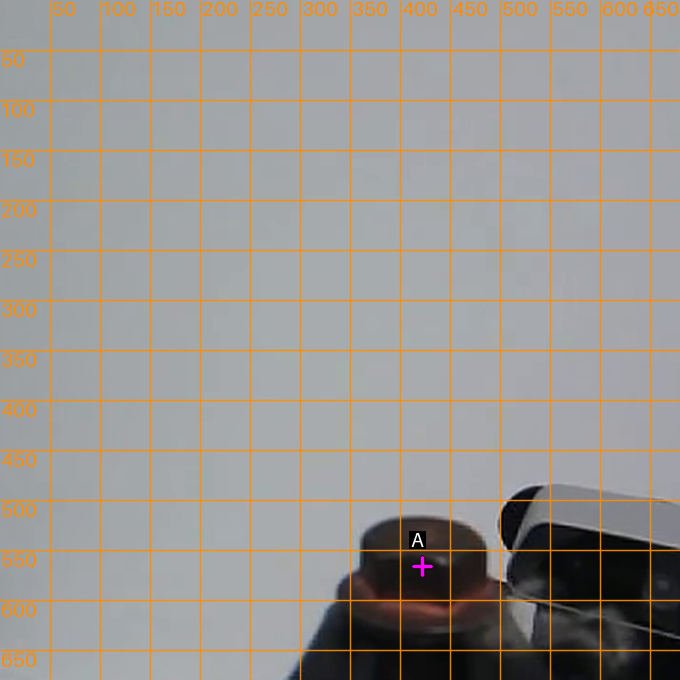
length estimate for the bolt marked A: 15mm.
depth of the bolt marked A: 102mm.
